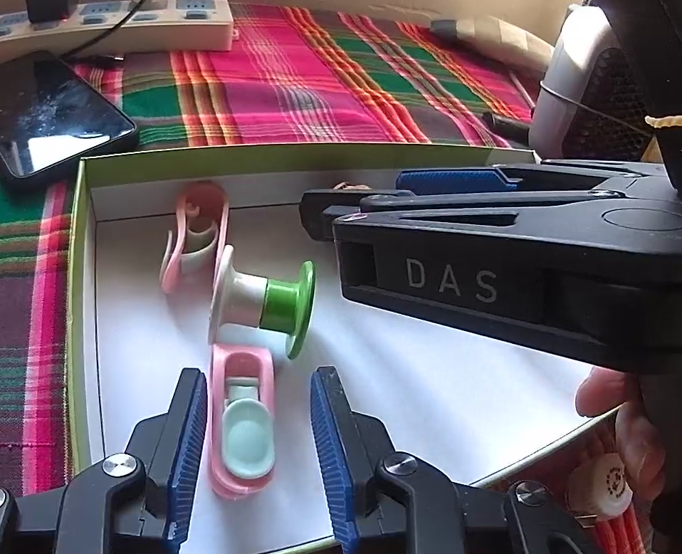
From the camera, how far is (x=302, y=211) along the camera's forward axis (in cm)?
16.5

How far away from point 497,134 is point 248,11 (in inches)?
10.79

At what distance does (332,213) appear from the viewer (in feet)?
0.459

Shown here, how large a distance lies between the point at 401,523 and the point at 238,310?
8.6cm

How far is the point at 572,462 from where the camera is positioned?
6.23 inches

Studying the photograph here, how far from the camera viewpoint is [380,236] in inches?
3.43

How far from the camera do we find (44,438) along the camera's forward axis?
0.110m

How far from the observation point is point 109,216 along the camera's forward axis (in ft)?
0.546

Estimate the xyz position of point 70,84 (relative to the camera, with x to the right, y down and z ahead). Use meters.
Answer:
(-0.165, -0.124, 0.219)

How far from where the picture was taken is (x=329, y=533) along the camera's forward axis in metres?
0.120

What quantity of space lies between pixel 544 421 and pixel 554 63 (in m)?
0.241

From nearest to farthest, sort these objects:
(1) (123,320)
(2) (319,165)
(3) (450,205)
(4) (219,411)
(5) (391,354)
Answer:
(3) (450,205) → (4) (219,411) → (1) (123,320) → (5) (391,354) → (2) (319,165)

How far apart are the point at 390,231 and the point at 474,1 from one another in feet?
1.948

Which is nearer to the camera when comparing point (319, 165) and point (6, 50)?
point (319, 165)

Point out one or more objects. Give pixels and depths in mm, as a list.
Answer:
- power strip [87,31]: 252 mm
- phone [52,120]: 193 mm
- white-and-green spool [265,298]: 138 mm

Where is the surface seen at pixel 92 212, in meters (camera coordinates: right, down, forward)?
(-0.102, -0.027, 0.160)

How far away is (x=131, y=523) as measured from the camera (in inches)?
2.46

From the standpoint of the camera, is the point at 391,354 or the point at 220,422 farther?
the point at 391,354
